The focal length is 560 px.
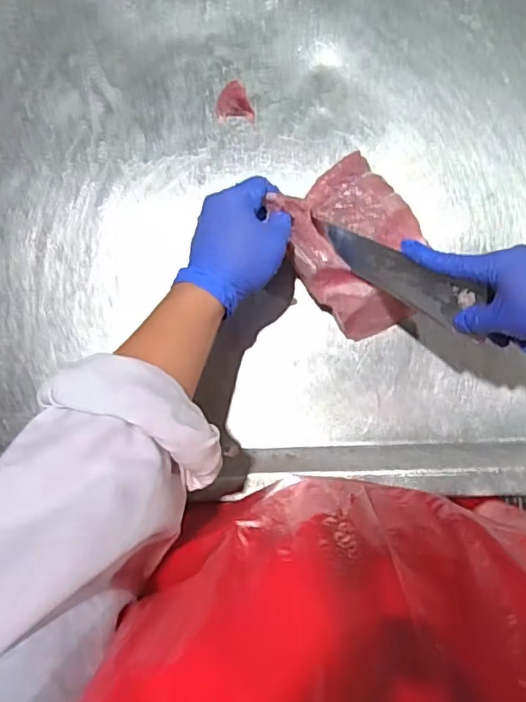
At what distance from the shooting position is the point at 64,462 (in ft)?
1.076

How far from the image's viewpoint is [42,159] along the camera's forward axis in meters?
0.604

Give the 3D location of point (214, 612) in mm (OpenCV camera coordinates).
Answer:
(-23, 125, 267)

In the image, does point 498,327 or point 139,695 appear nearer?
point 139,695

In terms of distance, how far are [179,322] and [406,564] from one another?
23.1cm

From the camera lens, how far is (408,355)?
1.851 ft

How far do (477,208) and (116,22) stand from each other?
432 mm

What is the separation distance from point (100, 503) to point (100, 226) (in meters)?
0.361

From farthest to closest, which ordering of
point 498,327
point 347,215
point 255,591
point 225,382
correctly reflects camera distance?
point 225,382, point 347,215, point 498,327, point 255,591

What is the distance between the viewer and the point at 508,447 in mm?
545

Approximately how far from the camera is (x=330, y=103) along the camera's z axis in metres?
0.590

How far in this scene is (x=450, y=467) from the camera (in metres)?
0.536

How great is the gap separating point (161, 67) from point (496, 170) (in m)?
0.368

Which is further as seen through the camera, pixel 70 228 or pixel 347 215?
pixel 70 228

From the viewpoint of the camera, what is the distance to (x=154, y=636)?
0.254 meters

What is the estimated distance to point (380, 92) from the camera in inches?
23.03

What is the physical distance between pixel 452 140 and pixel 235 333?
0.300 metres

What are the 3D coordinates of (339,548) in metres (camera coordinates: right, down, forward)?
(0.043, 0.111, 0.313)

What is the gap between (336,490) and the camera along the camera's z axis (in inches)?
15.76

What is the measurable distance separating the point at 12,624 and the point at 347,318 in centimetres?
38.1

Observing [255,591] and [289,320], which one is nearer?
[255,591]

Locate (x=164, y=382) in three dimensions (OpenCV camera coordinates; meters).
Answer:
(-0.067, 0.022, 0.384)

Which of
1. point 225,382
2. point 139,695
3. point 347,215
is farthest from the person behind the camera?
point 225,382
